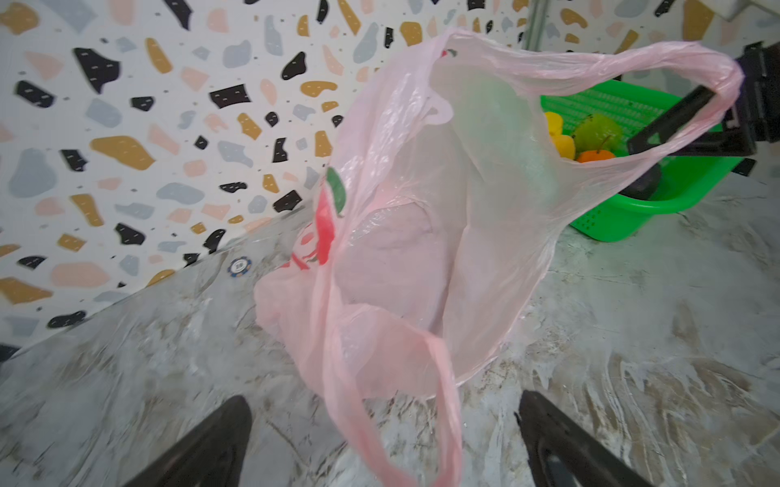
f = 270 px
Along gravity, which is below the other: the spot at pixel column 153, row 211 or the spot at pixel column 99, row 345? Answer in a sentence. It's the spot at pixel column 99, row 345.
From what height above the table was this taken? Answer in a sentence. It's 33.5 cm up.
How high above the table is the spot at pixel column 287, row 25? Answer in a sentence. Its height is 24.6 cm.
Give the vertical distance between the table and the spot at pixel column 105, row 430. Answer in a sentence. Its height is 0.0 cm.
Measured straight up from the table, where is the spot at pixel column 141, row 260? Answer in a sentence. Its height is 3.3 cm.
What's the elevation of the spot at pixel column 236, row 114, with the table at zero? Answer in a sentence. It's 17.1 cm up.
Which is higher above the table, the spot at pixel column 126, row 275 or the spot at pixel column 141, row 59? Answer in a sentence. The spot at pixel column 141, row 59 is higher.
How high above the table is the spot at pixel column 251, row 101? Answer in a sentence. It's 17.8 cm up.
